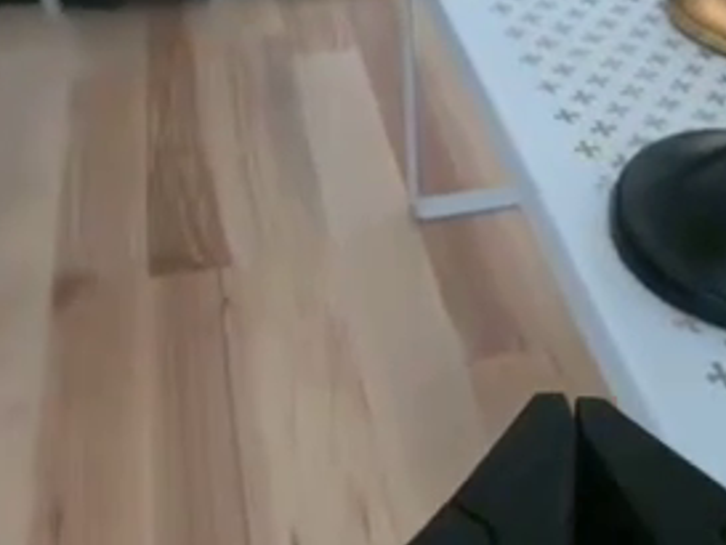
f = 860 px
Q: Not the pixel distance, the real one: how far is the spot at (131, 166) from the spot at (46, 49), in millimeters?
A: roughly 141 mm
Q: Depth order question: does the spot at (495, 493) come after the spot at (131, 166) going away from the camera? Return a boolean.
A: false
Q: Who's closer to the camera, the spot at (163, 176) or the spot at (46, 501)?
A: Going with the spot at (46, 501).
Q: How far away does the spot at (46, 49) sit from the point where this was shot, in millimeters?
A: I'd say 569 mm.
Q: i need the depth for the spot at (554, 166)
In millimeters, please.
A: Approximately 221 mm.
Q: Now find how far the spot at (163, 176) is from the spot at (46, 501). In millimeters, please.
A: Looks like 192 mm.
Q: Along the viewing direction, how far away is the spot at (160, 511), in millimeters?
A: Roughly 330 mm from the viewpoint.
